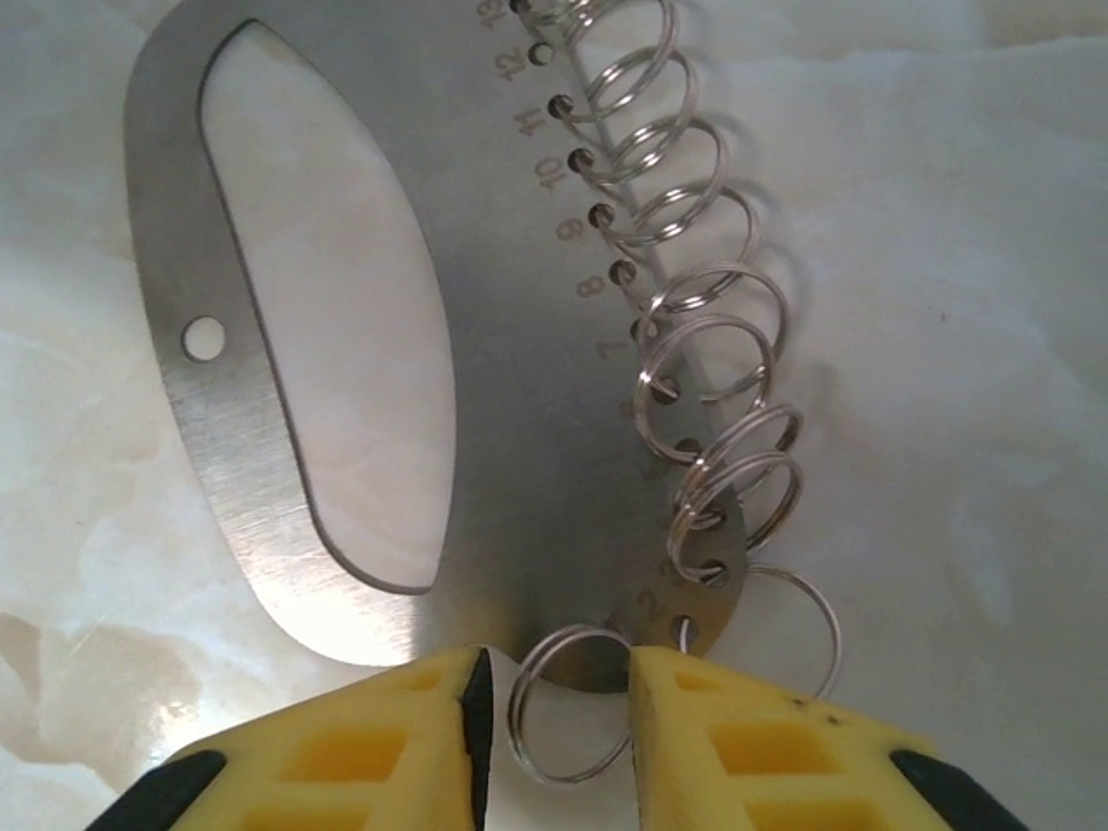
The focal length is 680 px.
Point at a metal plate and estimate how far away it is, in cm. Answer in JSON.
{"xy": [560, 502], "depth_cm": 10.8}
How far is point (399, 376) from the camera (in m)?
0.113
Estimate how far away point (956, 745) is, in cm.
9.9
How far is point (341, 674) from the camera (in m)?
0.109
